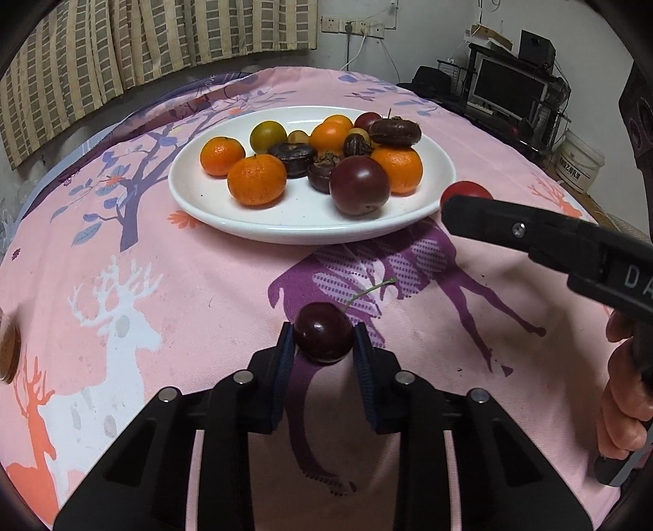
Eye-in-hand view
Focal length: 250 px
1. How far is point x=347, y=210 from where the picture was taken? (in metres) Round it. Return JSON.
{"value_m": 0.16}
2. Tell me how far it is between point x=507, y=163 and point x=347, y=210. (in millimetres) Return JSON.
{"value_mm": 286}
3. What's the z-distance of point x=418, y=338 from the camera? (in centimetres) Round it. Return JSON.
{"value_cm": 12}
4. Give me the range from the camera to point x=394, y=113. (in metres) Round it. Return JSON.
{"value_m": 0.35}
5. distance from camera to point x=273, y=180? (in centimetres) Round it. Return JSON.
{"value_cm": 16}
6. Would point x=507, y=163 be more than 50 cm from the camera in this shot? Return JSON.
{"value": false}
